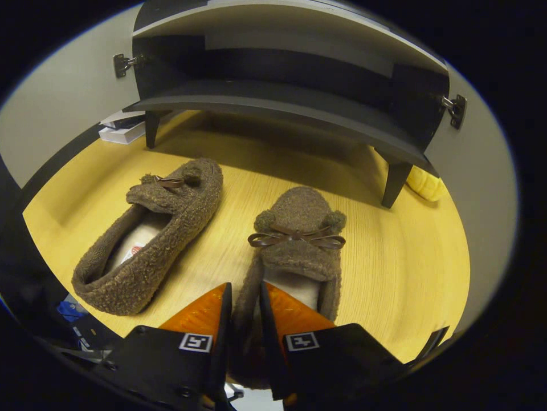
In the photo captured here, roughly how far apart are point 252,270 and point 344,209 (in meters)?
0.175

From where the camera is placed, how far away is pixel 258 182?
26.9 centimetres

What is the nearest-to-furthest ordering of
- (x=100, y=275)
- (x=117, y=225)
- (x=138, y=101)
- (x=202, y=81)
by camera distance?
1. (x=100, y=275)
2. (x=117, y=225)
3. (x=138, y=101)
4. (x=202, y=81)

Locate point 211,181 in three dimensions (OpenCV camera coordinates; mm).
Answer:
(-67, -30, 188)

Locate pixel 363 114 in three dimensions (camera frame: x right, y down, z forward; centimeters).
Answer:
(16.4, -17.7, 25.2)

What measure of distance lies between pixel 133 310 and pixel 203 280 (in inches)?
3.27

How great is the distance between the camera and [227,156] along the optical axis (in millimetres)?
306

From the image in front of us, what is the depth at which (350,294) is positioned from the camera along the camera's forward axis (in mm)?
173

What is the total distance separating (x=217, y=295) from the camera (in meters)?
0.116

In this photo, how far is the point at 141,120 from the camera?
0.323 metres

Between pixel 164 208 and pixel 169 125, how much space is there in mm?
385

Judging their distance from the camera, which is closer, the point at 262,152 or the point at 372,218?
the point at 372,218

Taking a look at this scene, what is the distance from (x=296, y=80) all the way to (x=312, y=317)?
49.9 centimetres

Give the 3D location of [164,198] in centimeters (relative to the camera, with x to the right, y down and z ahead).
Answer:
(-9.2, -0.7, 13.4)

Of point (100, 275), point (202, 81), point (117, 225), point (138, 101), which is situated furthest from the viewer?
point (202, 81)

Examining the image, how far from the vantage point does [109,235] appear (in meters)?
0.119

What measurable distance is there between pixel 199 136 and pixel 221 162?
0.418 ft

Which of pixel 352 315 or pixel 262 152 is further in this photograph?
pixel 262 152

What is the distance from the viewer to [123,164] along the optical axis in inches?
10.66

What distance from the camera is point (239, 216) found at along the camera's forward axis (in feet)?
0.734

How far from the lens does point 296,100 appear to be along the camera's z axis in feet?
0.774

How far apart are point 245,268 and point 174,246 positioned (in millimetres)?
77

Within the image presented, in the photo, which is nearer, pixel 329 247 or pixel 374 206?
pixel 329 247
